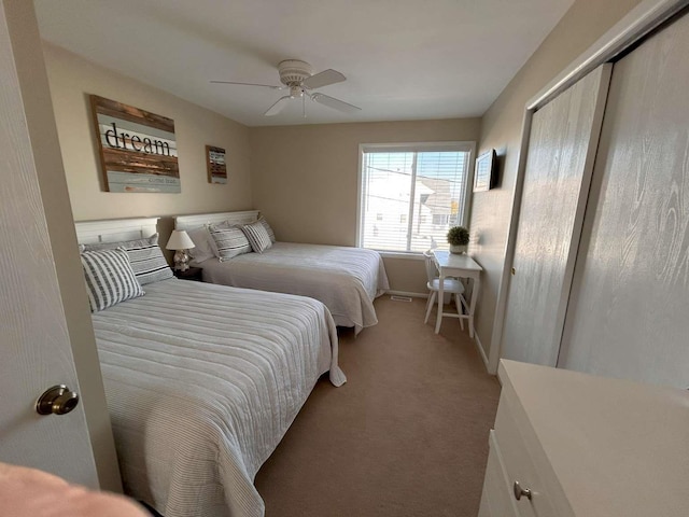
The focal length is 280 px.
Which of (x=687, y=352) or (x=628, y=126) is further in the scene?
(x=628, y=126)

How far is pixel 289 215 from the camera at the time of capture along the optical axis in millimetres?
4410

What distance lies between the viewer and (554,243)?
1506 millimetres

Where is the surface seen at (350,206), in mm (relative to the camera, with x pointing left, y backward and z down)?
(-86, -4125, -762)

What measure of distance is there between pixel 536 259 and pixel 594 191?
55 cm

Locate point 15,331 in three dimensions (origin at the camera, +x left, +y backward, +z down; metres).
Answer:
(0.66, -0.57, 0.15)

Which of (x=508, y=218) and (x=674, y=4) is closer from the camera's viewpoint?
(x=674, y=4)

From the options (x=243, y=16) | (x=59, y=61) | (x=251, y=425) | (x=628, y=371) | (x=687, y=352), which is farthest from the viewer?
(x=59, y=61)

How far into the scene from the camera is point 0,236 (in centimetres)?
53

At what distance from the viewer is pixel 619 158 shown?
1131mm

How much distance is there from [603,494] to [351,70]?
8.75ft

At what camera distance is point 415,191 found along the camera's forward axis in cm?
399

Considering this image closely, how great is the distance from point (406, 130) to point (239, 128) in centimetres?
235

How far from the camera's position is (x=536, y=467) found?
1.76 feet

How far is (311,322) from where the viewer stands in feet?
6.22

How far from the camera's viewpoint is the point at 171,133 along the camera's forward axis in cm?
293

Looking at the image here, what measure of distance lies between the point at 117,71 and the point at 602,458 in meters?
3.57

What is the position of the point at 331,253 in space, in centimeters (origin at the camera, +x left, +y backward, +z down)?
(17, -359, -6)

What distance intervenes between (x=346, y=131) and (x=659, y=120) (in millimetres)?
3398

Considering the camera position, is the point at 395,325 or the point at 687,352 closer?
the point at 687,352

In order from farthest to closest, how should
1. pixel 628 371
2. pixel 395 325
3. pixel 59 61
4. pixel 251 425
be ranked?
pixel 395 325 → pixel 59 61 → pixel 251 425 → pixel 628 371

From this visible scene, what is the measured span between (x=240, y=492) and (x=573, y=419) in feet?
3.55

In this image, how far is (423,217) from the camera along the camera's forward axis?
4047 mm
